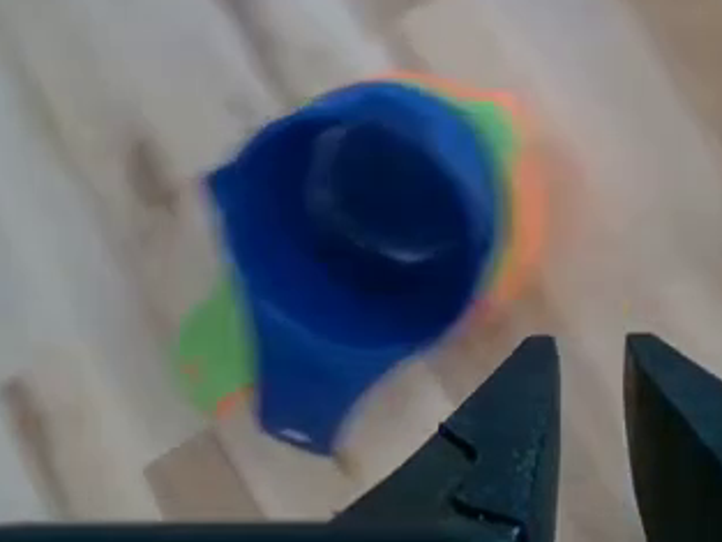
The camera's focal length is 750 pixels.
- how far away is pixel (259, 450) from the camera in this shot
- 31.8 cm
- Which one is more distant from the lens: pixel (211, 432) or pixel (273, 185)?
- Pixel (211, 432)
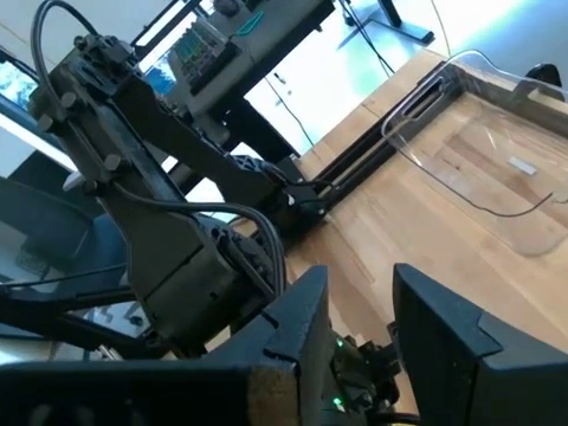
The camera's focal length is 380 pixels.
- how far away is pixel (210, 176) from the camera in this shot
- 52.0 cm
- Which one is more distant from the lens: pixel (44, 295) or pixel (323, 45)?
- Pixel (323, 45)
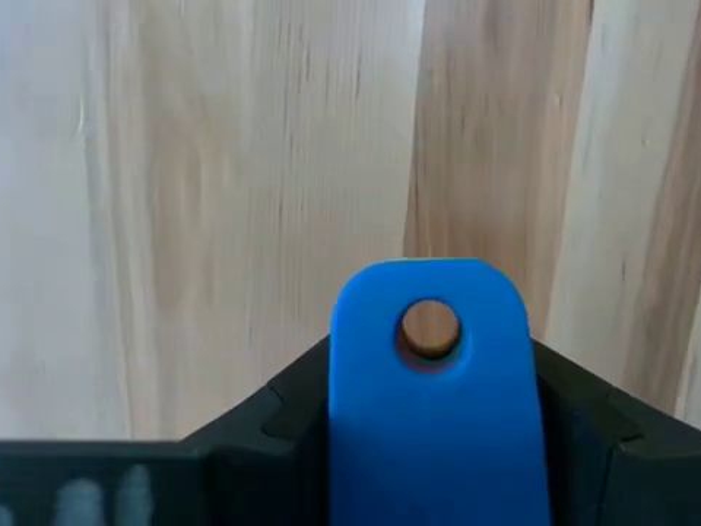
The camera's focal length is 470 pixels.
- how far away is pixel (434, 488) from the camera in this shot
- 6.6 cm
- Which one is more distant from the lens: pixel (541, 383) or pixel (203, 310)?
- Pixel (203, 310)
